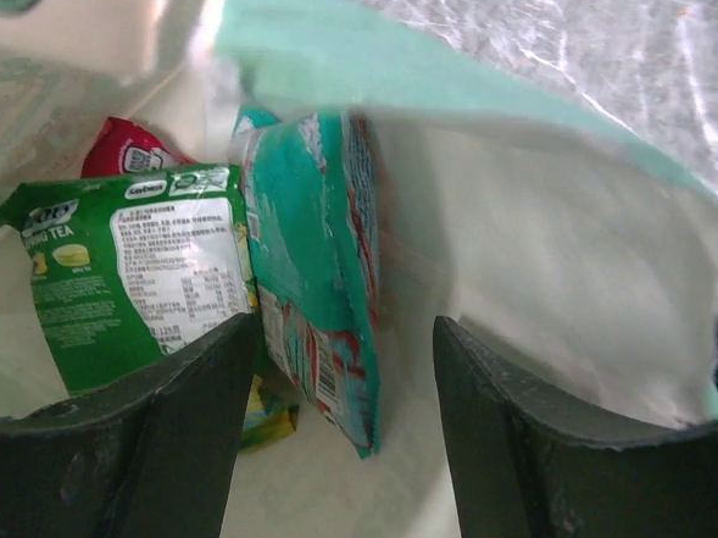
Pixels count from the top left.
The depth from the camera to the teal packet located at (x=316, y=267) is 17.7 cm.
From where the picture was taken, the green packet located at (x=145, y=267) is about 21.2 cm away.
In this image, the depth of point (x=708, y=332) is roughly 24.0 cm.
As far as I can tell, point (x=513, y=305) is 27.0 cm from the camera.
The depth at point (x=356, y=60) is 31.4 cm.
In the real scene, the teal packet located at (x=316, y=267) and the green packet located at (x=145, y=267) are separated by 8.6 cm, point to point.
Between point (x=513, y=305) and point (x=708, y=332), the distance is 9.7 cm.
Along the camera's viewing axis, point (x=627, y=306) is 25.2 cm out.
